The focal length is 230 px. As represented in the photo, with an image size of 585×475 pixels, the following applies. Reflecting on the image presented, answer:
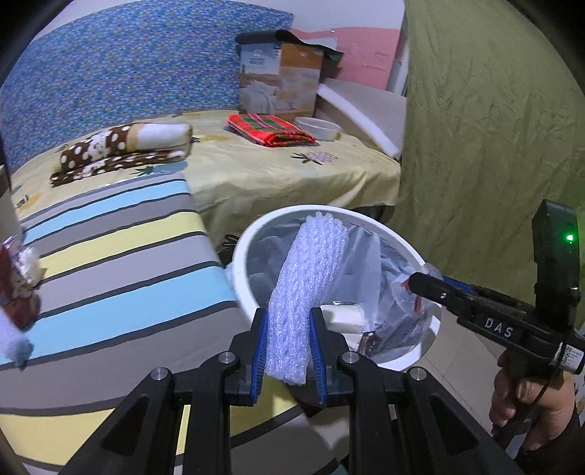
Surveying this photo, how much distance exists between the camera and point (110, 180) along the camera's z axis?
44.5 cm

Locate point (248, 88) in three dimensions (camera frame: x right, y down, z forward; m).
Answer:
(-0.249, -0.987, 1.041)

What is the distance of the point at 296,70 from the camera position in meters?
0.862

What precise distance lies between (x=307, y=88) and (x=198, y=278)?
1.245m

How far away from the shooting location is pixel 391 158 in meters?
0.875

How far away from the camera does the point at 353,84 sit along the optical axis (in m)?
0.914

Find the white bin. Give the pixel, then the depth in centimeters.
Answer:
(240,252), 22.3 centimeters

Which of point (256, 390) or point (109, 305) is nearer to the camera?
point (256, 390)

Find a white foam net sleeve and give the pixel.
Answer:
[305,292]

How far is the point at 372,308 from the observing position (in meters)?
0.338

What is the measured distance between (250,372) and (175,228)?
221 mm

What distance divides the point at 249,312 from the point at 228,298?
2.6 centimetres

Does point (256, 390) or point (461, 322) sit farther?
point (461, 322)

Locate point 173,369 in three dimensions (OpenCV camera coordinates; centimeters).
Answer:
(-8.5, 8.3, 13.3)

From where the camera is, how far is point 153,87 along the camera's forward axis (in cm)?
81.9

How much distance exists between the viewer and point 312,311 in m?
0.111

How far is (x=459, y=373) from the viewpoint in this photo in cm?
65.8

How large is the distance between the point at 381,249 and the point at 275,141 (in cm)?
60.6

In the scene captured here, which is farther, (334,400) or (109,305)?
(109,305)
